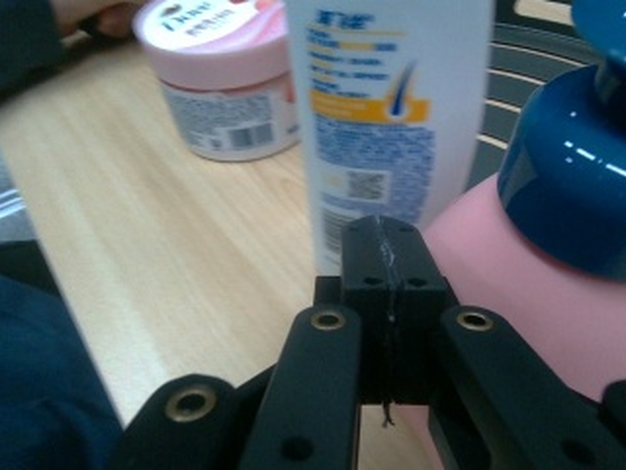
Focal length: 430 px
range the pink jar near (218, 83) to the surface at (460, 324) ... 0.192 m.
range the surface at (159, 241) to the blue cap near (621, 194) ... 0.208 m.
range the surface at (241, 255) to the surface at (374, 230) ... 0.126 m.
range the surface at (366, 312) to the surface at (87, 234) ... 0.204 m.
